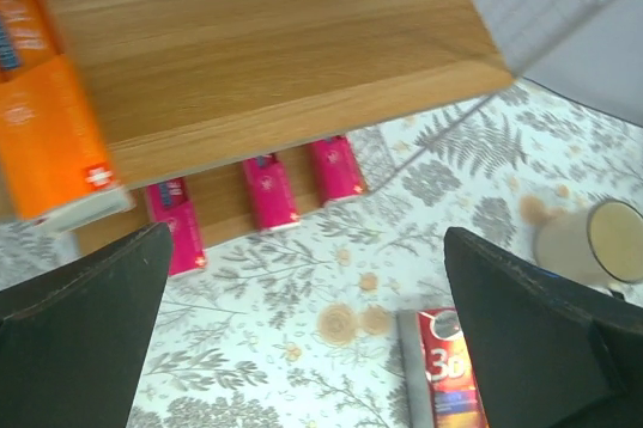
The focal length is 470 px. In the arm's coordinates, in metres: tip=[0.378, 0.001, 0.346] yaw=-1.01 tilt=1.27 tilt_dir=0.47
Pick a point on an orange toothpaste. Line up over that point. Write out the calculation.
Orange toothpaste: at (32, 67)
Where the gripper would land: (211, 319)
Offset right in the image ≈ -0.105 m
Offset up in the image ≈ 0.075 m
Image right, in the arm's axes = (cos(yaw), sin(yaw)) = (cos(-1.01), sin(-1.01)) = (0.532, -0.847)
Image up, in the arm's axes = (-sin(yaw), cos(yaw)) = (0.847, 0.532)
Move = offset right × image right + offset up × image up = -0.105 × (0.532, -0.847) + 0.075 × (0.847, 0.532) = (0.008, 0.129) m
Goal = tip + move = (0.378, 0.001) + (0.008, 0.129) = (0.386, 0.130) m
Length of the move = √(0.008² + 0.129²) = 0.129 m
Lined up already (within 0.02 m)? 0.129 ≥ 0.02, so no
